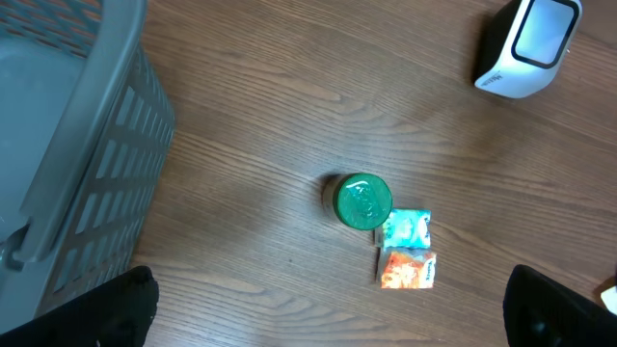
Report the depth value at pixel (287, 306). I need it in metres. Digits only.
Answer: 0.420
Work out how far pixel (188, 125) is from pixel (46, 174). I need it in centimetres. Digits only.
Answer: 28.9
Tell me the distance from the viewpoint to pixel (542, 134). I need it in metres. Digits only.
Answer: 0.491
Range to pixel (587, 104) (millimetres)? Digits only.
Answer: 506
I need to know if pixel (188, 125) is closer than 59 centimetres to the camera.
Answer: yes
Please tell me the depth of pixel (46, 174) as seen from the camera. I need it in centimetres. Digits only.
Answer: 12.9
